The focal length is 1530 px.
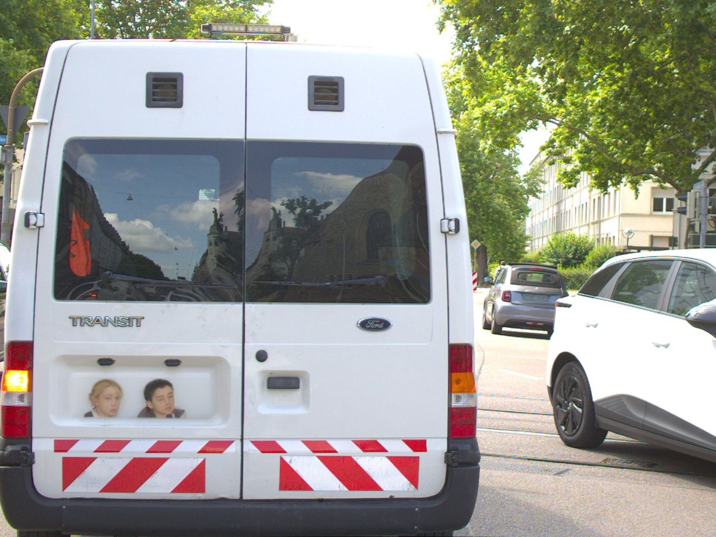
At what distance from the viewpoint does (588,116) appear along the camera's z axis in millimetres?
58359

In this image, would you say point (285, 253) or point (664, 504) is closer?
point (285, 253)

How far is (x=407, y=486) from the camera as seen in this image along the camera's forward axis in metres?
5.99

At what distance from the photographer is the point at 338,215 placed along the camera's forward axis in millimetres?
8527

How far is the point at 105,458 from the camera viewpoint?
5.82m

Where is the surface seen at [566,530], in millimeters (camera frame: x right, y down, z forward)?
(1110, 1385, 8160)

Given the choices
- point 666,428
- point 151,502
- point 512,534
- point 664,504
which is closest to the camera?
point 151,502

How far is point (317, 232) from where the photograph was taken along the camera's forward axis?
8.44 m

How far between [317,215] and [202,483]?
110 inches

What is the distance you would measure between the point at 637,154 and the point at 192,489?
52.4 meters

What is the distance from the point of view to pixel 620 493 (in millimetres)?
9472

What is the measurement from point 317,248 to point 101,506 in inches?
113

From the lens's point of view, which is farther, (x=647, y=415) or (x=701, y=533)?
(x=647, y=415)

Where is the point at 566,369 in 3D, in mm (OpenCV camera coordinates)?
(1584, 760, 11624)

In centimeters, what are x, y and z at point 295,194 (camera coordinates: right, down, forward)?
(-34, -40, 838)

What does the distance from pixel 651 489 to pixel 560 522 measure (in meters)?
1.50

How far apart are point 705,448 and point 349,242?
2830mm

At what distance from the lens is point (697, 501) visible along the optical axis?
9274mm

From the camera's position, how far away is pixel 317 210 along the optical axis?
27.7ft

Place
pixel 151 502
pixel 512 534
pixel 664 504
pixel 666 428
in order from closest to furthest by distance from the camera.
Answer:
pixel 151 502 → pixel 512 534 → pixel 664 504 → pixel 666 428

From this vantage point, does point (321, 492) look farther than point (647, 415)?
No

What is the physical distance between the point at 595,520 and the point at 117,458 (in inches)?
140

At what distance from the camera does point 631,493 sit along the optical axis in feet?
30.8
